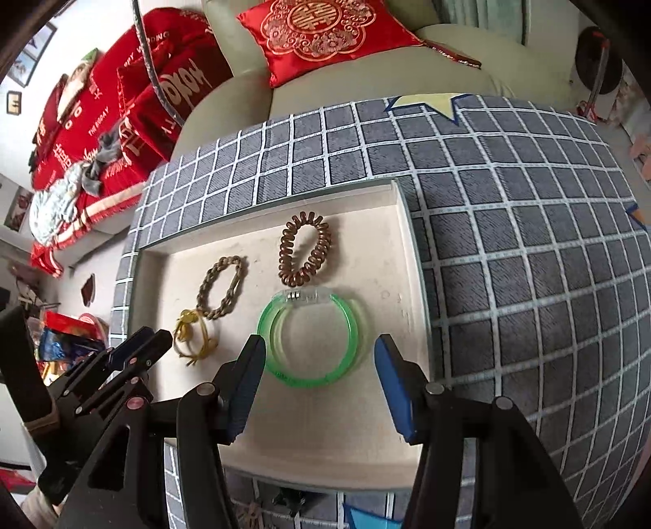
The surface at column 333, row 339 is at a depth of 18 centimetres.
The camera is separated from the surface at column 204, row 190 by 29 centimetres.
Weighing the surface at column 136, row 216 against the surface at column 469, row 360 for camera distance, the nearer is the surface at column 469, row 360.
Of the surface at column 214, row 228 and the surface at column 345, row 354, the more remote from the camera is the surface at column 214, row 228.
